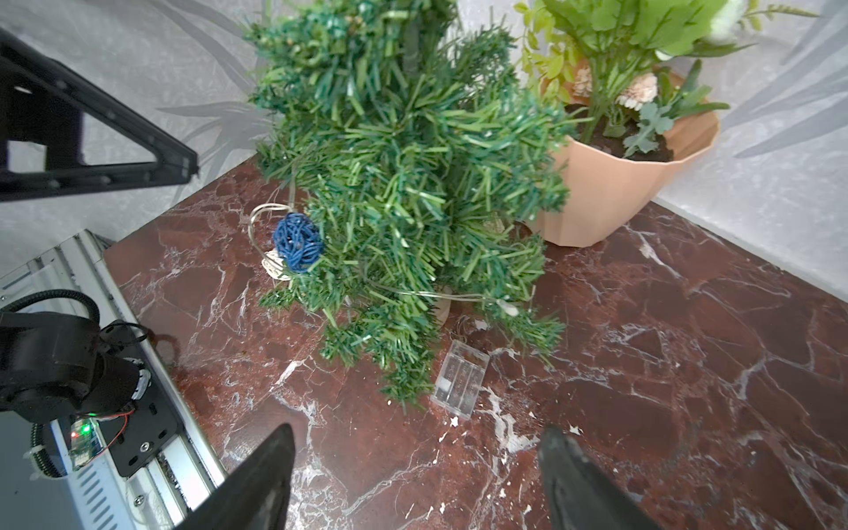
Measured only along the gripper's pointing direction, how far away from the fingertips is the potted plant at (649, 127), in inches? -> 13.0 in
left or right for the potted plant at (649, 127) -> Right
Find how much the potted plant at (649, 127) is above or below the end effector axis, per the wrist camera. Answer in inches. -> Up: 2.7 in
